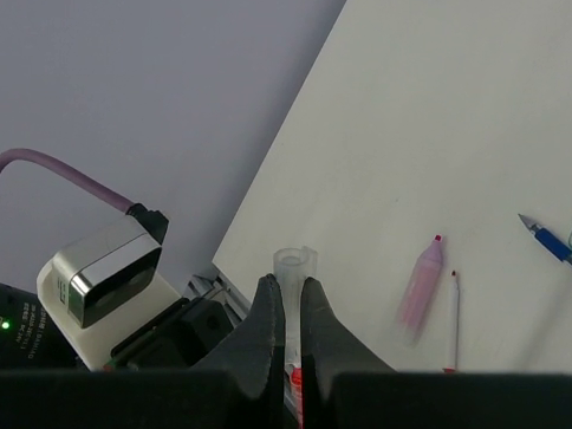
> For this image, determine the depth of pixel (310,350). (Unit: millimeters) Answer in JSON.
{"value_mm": 88}
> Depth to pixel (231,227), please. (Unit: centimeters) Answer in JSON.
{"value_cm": 73.4}
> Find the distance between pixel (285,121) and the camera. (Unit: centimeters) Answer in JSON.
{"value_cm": 72.9}
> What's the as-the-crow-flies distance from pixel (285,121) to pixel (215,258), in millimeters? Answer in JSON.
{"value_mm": 242}
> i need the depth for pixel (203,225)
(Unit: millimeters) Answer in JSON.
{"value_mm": 761}
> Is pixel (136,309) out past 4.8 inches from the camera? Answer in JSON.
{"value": true}
